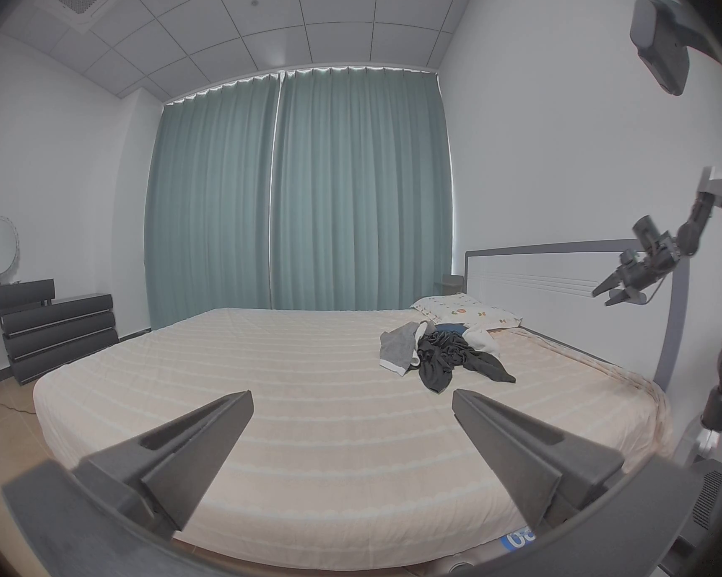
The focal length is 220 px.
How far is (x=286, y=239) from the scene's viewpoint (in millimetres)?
1894

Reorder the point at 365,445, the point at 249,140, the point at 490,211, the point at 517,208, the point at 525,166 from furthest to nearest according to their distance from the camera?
the point at 249,140, the point at 490,211, the point at 517,208, the point at 525,166, the point at 365,445

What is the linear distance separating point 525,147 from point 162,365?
76.66 inches

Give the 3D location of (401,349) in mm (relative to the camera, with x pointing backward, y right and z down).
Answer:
(-720, 138, 206)

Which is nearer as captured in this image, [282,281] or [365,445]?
[365,445]

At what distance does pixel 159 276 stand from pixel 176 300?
36.6 centimetres

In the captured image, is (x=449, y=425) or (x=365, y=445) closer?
(x=365, y=445)

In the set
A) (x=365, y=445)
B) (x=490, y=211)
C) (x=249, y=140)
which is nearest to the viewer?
(x=365, y=445)

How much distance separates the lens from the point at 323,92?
1723 mm

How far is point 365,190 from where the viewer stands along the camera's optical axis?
6.154ft

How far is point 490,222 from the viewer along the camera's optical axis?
1.335m

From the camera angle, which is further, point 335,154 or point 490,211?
point 335,154

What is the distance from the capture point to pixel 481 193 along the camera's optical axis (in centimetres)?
140.5

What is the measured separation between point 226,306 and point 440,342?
6.591 ft

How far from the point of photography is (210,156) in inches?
68.64

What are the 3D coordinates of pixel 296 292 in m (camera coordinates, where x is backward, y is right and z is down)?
(-1.958, -0.596, 0.039)

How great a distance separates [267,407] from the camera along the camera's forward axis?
1.539 feet

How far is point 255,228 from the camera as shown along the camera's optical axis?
6.110 ft

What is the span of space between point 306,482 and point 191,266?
7.752ft

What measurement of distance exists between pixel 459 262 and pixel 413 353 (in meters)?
1.409

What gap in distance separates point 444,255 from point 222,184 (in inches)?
90.26

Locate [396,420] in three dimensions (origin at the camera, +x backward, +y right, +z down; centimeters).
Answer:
(-45.0, 8.2, 30.0)

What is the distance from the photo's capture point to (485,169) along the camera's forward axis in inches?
51.74
